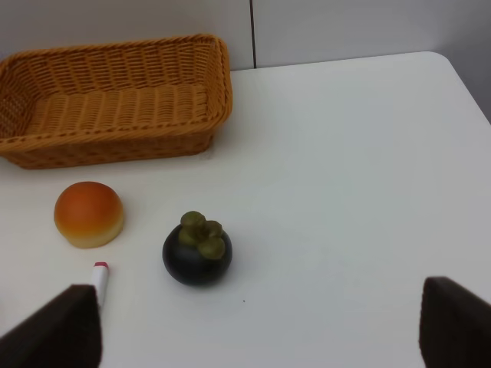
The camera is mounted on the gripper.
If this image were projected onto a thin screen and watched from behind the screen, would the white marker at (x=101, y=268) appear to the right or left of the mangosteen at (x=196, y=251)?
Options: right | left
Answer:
right
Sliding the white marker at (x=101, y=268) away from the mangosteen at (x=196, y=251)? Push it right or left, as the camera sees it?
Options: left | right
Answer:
left
